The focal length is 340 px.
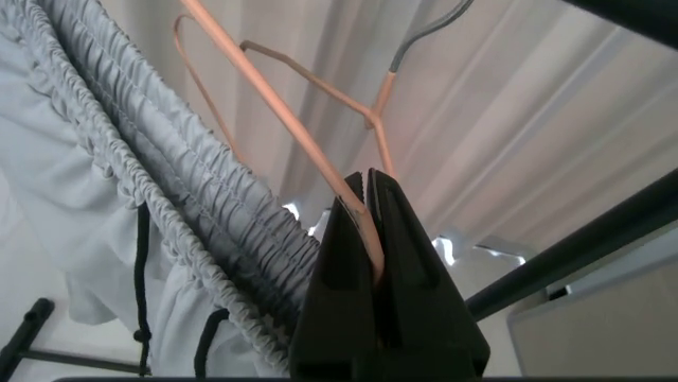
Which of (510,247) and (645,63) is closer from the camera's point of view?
(645,63)

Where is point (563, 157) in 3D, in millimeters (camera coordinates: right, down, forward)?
(658, -104, 985)

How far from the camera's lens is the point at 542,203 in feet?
3.98

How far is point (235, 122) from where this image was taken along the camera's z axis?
106.2 centimetres

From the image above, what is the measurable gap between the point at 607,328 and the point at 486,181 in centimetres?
55.6

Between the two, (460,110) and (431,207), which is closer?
(460,110)

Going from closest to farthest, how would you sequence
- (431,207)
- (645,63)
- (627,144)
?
(645,63) → (627,144) → (431,207)

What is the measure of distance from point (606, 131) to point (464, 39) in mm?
463

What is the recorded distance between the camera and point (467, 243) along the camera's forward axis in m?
1.38

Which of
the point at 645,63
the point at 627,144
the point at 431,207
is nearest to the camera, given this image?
the point at 645,63

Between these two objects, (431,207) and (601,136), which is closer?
(601,136)

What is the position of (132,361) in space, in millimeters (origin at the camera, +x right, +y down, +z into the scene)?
(-540, 447, 914)

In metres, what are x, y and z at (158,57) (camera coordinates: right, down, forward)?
(-0.456, -0.350, 0.881)

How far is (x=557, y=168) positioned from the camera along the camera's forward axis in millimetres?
1005

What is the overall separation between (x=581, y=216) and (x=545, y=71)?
28.08 inches

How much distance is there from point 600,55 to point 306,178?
2.791 ft

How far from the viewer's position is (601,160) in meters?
1.04

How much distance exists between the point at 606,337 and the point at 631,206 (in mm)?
1151

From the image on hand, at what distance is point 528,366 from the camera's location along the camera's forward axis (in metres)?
1.22

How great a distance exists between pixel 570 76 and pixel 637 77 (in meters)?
0.17

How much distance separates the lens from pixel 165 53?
0.88 meters

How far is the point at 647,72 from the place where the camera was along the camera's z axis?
786mm

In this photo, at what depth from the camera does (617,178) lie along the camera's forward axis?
1.10 meters
